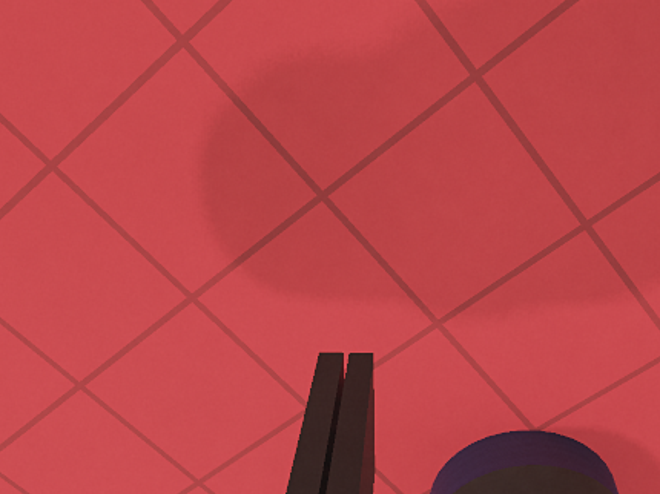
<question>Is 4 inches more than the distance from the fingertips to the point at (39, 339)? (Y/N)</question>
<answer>N</answer>
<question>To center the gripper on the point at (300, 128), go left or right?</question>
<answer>left</answer>
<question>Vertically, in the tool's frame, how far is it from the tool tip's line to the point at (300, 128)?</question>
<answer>up by 1.2 inches</answer>
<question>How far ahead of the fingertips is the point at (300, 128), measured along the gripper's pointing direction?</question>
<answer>2.8 inches</answer>
